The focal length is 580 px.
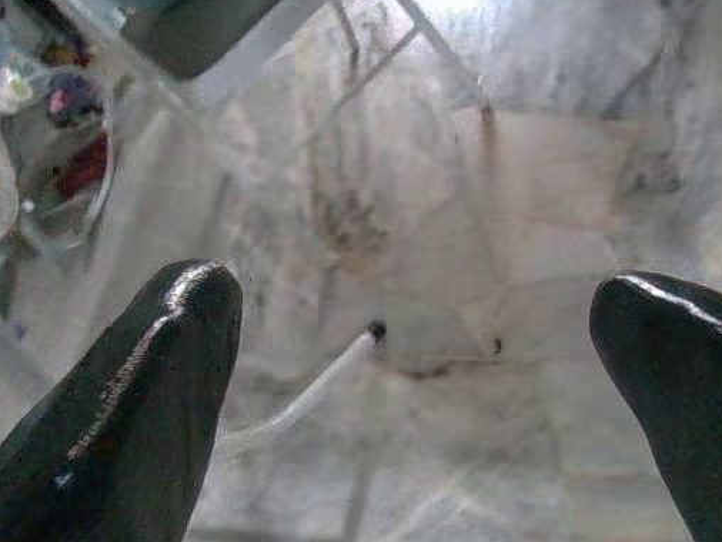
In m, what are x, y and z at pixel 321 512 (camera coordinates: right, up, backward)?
(-0.056, -0.348, -0.838)

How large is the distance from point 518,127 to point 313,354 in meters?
0.525

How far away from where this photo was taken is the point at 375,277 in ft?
3.202

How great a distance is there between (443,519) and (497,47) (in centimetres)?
85.0

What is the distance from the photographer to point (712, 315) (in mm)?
75

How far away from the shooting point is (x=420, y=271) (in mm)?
942

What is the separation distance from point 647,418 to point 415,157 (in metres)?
1.000

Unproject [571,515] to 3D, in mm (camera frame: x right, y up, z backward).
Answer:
(258, -300, -696)

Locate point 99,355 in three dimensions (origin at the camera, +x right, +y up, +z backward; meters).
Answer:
(-0.031, -0.010, -0.071)

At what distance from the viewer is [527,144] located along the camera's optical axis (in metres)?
0.962

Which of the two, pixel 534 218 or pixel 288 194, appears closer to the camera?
pixel 534 218

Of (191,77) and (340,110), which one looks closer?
(191,77)

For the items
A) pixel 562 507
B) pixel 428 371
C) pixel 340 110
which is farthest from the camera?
pixel 340 110

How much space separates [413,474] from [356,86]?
77.6 centimetres

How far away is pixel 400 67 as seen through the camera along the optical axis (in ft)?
3.913

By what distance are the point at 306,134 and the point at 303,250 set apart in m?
0.287

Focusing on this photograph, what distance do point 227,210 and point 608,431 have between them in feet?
2.774

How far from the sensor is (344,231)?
1053 mm

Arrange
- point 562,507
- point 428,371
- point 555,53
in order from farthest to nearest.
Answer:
point 555,53
point 428,371
point 562,507

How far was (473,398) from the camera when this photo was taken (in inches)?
32.20

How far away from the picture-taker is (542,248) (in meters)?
0.868

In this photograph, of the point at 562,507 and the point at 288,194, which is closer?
the point at 562,507

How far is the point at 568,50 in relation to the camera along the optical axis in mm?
1015
